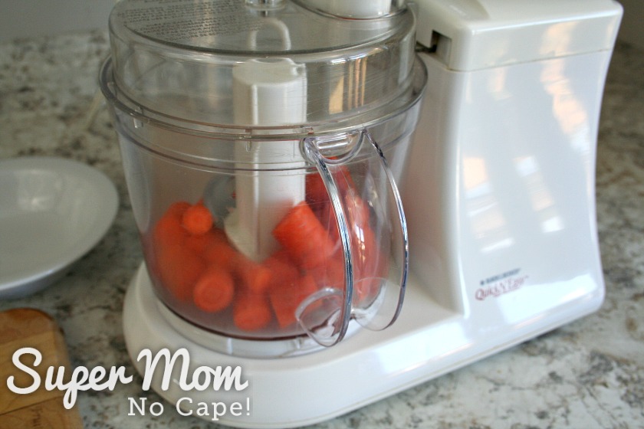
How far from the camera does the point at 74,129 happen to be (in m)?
0.83

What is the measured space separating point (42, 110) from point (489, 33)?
63 cm

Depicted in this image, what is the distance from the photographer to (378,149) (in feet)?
1.30

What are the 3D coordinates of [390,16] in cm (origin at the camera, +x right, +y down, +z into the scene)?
(5, -14, 44)

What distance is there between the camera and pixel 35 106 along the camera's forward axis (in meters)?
0.82

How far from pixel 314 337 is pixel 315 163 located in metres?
0.14

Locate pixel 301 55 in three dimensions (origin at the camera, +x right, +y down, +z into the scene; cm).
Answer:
(-1, -10, 39)

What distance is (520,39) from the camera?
46cm

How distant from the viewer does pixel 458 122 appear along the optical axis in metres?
0.47

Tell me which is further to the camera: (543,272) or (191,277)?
(543,272)

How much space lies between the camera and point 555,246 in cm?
56

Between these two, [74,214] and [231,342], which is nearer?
[231,342]

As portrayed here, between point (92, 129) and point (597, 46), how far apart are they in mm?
633

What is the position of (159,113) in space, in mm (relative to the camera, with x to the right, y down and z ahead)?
(-108, -67, 407)

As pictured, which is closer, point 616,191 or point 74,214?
point 74,214

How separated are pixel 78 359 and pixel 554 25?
47 cm

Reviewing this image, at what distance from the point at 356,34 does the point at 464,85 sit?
0.09 m

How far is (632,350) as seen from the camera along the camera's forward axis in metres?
0.56

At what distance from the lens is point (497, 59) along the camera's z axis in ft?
1.50

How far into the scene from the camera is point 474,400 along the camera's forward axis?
20.0 inches

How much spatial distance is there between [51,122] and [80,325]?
0.38m

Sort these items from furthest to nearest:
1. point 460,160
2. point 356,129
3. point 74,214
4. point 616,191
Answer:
point 616,191
point 74,214
point 460,160
point 356,129

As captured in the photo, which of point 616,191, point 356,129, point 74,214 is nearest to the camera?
point 356,129
